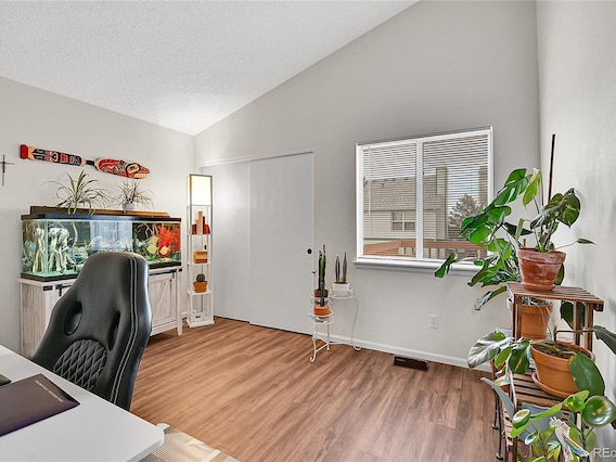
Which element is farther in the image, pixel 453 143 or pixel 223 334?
pixel 223 334

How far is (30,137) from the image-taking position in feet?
9.24

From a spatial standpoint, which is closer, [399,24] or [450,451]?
[450,451]

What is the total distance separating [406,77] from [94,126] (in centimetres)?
314

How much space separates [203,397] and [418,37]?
3454mm

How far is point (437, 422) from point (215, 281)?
3.16 metres

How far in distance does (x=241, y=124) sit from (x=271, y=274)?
1882 millimetres

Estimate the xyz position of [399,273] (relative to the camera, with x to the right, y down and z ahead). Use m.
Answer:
(0.86, 0.40, 2.88)

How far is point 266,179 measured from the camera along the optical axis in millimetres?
3711

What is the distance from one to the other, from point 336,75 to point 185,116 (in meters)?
1.86

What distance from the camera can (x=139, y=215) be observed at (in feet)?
10.6

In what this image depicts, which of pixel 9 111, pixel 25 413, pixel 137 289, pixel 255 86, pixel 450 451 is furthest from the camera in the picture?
pixel 255 86

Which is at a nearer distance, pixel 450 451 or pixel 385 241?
pixel 450 451

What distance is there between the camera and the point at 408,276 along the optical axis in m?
2.84

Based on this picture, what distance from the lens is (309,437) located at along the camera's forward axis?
1.76 meters

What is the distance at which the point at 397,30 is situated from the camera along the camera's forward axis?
2883 mm

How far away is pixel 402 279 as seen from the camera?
287 cm

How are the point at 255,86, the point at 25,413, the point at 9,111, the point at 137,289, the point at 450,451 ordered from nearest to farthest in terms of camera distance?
the point at 25,413 < the point at 137,289 < the point at 450,451 < the point at 9,111 < the point at 255,86

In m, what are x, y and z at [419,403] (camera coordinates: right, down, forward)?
(0.76, 1.18, 2.08)

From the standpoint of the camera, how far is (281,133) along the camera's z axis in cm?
353

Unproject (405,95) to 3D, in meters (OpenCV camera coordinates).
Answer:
(0.91, -1.26, 2.86)

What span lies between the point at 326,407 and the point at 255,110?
3.19 metres

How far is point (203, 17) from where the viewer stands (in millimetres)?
2432
